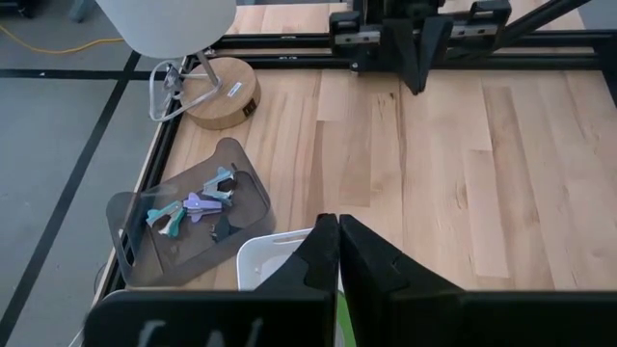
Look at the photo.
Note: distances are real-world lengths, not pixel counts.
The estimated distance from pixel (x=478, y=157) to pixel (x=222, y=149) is 15 inches.
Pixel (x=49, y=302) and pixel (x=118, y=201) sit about 51 inches from each other.
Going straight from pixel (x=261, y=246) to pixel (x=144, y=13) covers 12 inches.
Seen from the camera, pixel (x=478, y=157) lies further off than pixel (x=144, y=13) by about 5 inches.
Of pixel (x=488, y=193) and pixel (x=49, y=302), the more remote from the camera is pixel (x=49, y=302).
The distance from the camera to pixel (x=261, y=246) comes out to 15 inches.
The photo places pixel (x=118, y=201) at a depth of 16 inches.
